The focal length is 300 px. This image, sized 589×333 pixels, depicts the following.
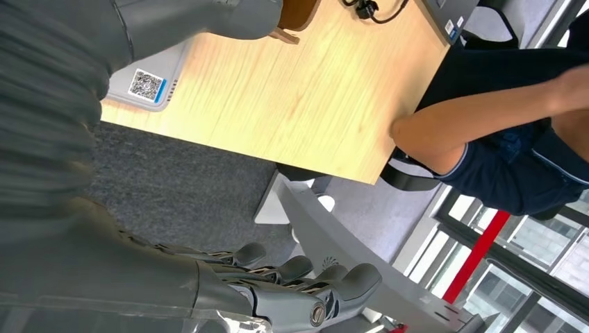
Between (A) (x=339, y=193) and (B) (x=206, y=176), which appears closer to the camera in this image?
(B) (x=206, y=176)

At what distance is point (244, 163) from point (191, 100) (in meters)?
1.050

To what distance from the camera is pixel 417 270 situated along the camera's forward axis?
11.163 ft

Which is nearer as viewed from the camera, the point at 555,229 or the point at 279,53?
the point at 279,53

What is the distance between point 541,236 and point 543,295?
509 millimetres

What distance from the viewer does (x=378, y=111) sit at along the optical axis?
1.670 feet

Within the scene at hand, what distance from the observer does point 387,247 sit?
9.730 feet

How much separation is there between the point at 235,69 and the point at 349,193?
1790mm

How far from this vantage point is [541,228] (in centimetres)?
267.9

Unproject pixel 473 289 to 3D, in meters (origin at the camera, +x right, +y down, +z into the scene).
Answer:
(1.753, 1.165, 2.892)

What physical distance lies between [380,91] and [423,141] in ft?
0.365

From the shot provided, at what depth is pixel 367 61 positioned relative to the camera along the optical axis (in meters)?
0.432

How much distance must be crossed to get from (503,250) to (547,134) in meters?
2.873

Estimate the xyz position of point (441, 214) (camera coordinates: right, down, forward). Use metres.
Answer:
(1.556, 0.466, 3.138)

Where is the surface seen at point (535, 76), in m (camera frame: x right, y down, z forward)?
(0.484, -0.188, 0.592)

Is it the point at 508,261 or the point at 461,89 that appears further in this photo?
the point at 508,261

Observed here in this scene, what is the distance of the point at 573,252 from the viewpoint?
8.170 feet

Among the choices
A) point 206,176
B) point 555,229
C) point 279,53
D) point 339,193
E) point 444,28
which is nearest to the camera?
point 279,53

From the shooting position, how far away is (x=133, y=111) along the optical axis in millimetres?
269

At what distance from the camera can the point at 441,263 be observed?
335.0cm

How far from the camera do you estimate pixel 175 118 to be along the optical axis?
298 millimetres

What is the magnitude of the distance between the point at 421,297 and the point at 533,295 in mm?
2340

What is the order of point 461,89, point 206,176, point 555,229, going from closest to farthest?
point 461,89
point 206,176
point 555,229
